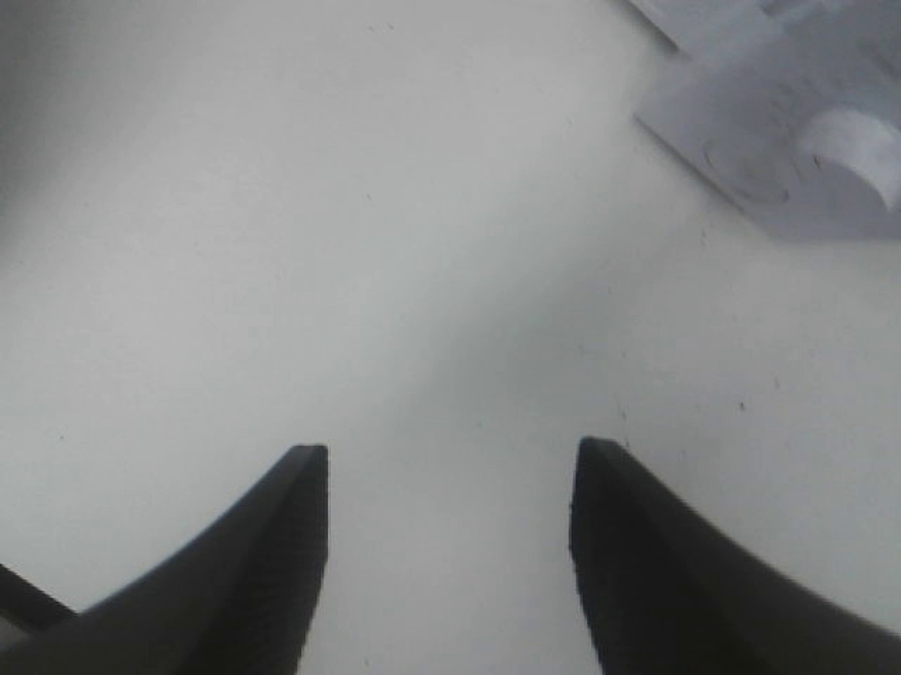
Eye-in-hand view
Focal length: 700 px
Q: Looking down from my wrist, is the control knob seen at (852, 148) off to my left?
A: nope
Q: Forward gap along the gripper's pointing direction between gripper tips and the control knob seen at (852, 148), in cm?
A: 10.2 cm
